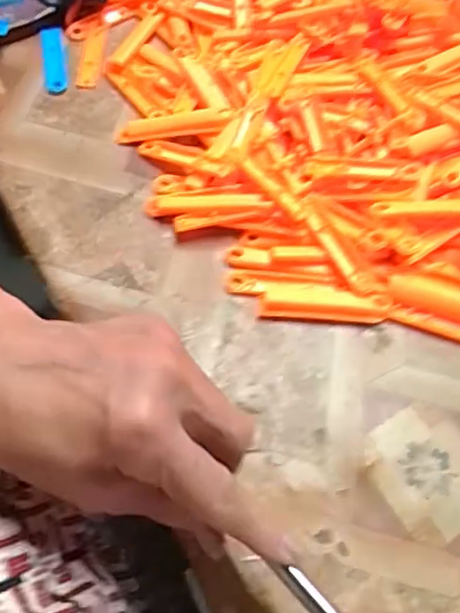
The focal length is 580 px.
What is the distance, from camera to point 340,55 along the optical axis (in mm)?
422

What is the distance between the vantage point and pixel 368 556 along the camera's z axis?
0.935 feet

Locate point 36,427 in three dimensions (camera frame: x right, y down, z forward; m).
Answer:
(-0.072, 0.045, 0.226)

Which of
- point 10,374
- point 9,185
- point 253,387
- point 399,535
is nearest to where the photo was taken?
point 10,374

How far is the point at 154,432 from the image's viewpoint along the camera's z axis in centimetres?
21.9

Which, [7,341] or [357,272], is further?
[357,272]

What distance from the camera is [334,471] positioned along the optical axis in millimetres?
303

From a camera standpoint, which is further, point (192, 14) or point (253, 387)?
point (192, 14)

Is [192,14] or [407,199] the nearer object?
[407,199]

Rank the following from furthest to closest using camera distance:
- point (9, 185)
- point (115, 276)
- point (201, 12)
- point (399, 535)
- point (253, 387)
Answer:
point (201, 12) → point (9, 185) → point (115, 276) → point (253, 387) → point (399, 535)

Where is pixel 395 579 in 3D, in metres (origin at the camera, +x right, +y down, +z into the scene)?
(0.078, 0.128, 0.280)

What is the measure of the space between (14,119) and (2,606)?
319 millimetres

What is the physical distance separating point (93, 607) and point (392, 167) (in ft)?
0.951

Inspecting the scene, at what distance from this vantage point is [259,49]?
432 millimetres

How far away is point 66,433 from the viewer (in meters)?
0.223

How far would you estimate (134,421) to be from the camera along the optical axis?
8.59 inches

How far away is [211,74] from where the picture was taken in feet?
1.397

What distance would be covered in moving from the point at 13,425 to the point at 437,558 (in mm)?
205

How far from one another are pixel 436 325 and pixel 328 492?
120 mm

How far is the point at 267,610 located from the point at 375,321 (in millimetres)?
161

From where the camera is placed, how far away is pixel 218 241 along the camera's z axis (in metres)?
0.372

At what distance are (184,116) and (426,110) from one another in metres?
0.170

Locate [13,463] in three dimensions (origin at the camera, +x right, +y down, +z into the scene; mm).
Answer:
(-84, 60, 237)
